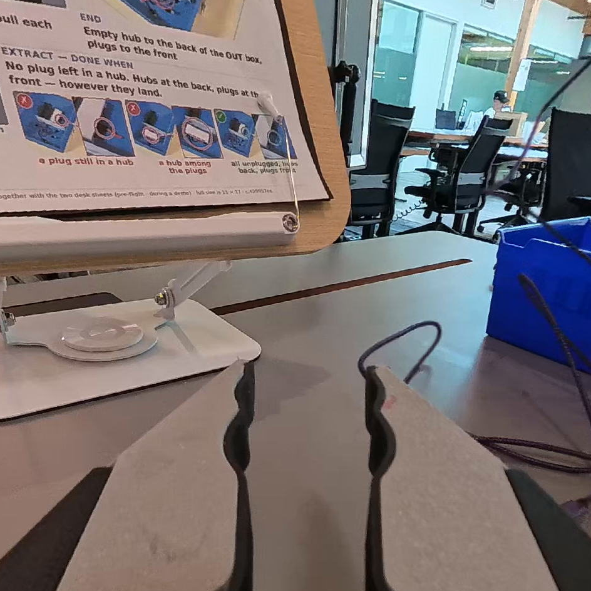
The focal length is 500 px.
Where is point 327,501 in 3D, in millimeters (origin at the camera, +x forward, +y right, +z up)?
(259, 18, -115)

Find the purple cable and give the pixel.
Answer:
(583, 454)

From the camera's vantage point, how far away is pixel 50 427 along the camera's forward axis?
12.21 inches

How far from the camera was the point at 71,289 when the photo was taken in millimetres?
553

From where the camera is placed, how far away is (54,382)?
1.172 feet

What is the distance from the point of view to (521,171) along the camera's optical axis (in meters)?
4.57

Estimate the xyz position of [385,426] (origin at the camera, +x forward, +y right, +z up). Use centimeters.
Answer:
(10.1, 1.9, -2.8)

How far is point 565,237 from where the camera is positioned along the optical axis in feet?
1.92

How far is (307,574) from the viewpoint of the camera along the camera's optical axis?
0.21 m

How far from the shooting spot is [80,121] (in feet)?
1.02

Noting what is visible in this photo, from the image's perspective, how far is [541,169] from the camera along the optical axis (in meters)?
4.70
